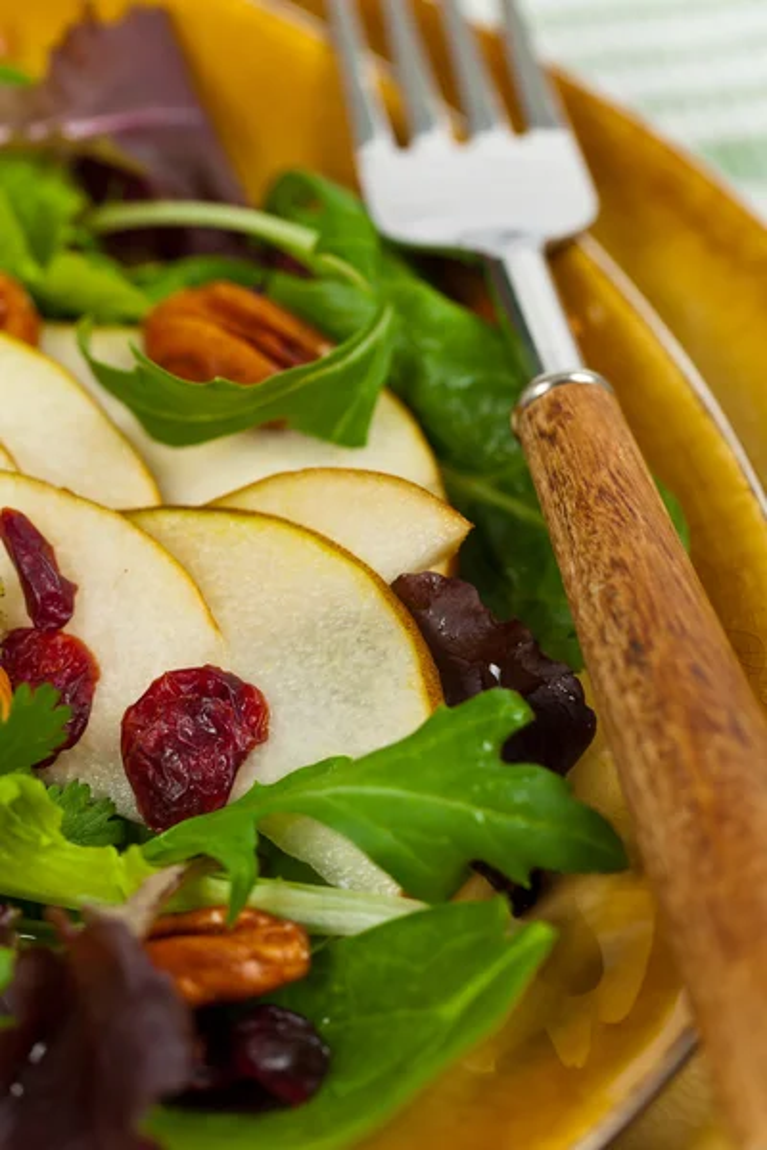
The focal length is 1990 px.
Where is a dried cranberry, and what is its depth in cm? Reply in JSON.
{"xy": [190, 742], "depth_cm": 19.8}
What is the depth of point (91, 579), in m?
0.212
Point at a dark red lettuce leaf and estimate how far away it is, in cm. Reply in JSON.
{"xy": [499, 664], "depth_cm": 20.7}
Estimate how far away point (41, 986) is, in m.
0.176
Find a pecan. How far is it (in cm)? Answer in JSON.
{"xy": [227, 336], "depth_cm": 24.3}
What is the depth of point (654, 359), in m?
0.237
